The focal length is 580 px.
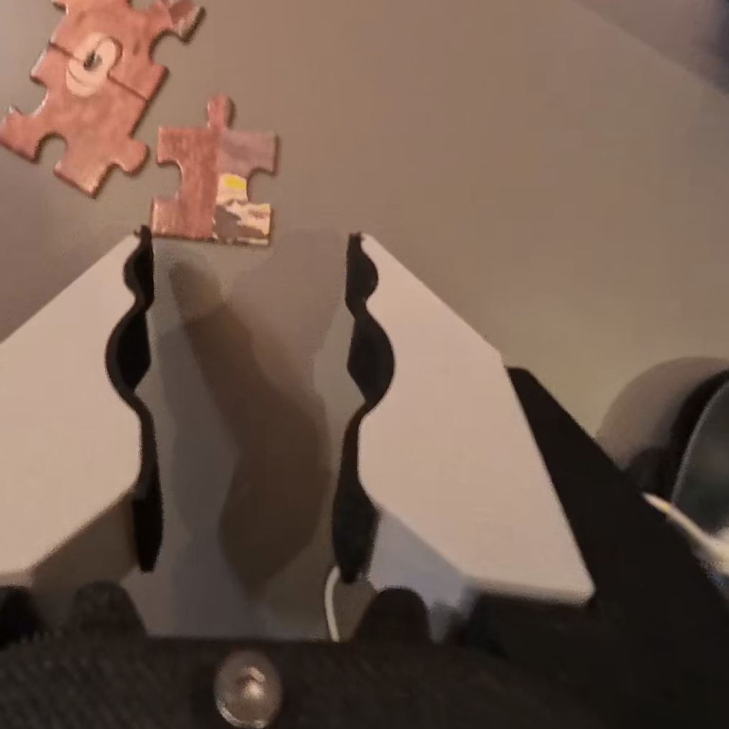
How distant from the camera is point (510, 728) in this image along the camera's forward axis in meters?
0.055

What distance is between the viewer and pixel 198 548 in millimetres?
163

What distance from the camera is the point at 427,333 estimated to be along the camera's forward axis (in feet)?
0.335

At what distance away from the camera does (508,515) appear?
0.076 metres

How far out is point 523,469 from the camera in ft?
0.270

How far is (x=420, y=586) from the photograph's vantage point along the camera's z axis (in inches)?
2.92

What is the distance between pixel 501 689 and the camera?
0.057 m

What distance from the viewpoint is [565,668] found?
0.210 feet

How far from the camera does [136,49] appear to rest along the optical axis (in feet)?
0.474
